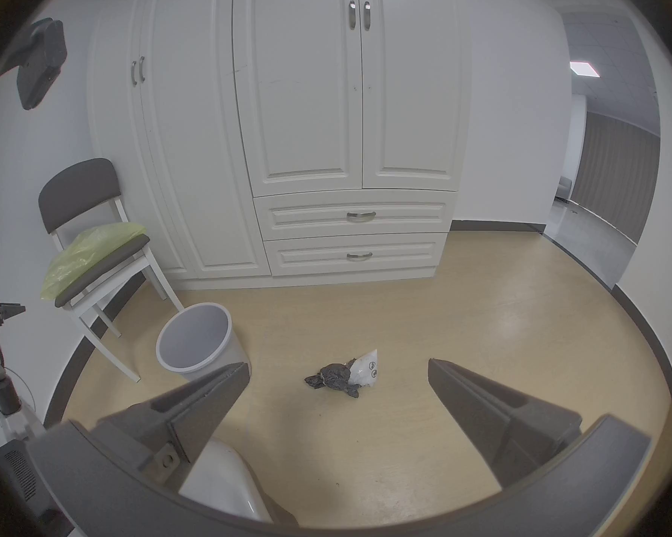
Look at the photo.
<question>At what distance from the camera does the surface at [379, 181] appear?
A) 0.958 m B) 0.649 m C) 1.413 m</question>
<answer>B)</answer>
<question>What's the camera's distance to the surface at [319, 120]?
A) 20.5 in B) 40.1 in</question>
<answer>A)</answer>
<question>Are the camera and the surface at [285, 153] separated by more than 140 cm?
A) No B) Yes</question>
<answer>A)</answer>
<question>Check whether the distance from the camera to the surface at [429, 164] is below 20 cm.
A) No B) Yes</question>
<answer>A)</answer>
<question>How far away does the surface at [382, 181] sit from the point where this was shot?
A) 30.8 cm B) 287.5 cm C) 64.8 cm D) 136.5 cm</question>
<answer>C)</answer>
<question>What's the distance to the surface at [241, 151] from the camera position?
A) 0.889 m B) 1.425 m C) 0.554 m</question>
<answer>C)</answer>
